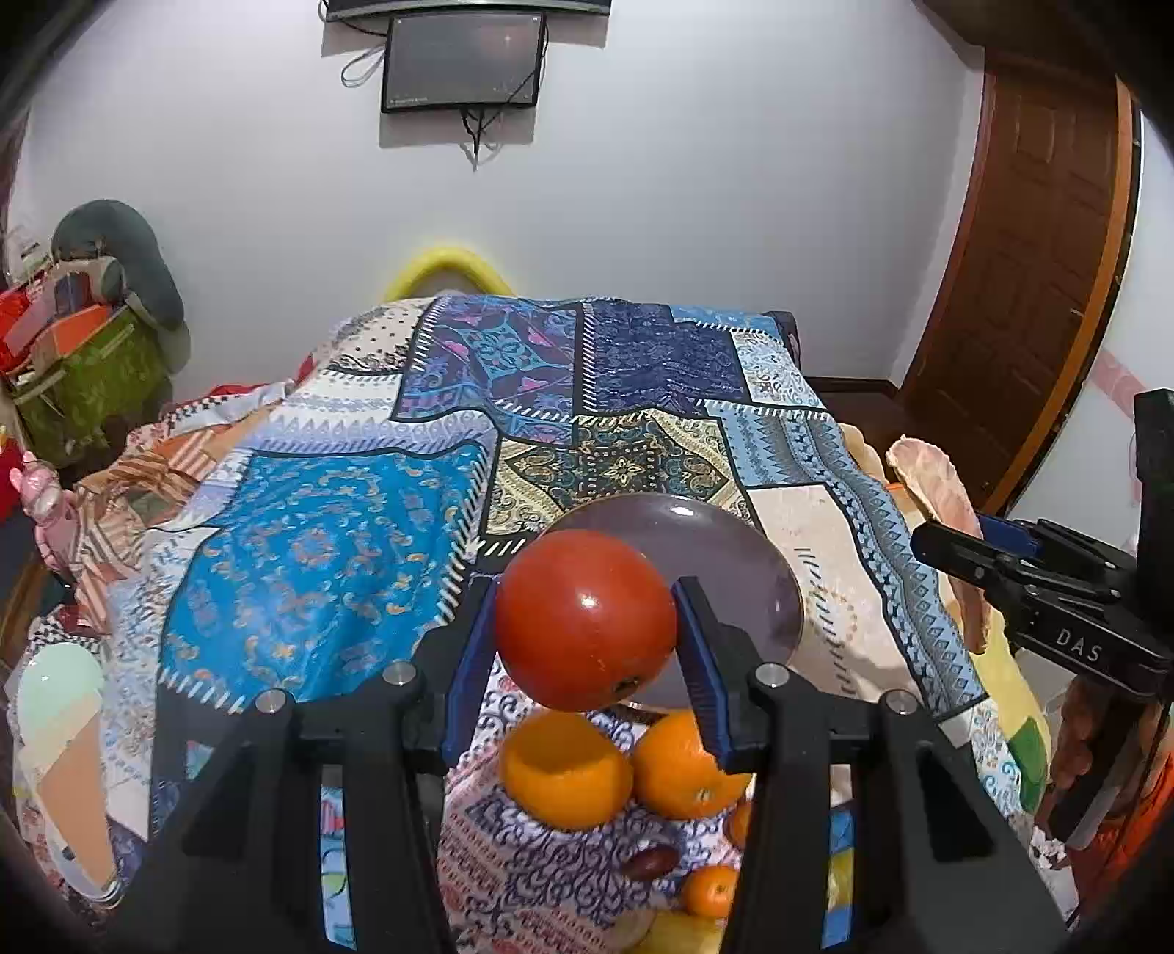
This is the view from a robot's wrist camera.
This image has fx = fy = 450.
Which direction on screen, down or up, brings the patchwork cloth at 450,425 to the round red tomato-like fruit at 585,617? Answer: down
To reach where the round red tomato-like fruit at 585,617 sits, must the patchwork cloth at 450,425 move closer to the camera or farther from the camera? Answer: closer
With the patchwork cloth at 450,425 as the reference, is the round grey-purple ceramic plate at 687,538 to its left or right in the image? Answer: right
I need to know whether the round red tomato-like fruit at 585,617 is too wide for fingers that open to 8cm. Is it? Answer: No
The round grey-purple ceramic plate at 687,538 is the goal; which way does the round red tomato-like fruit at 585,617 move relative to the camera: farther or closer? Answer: farther
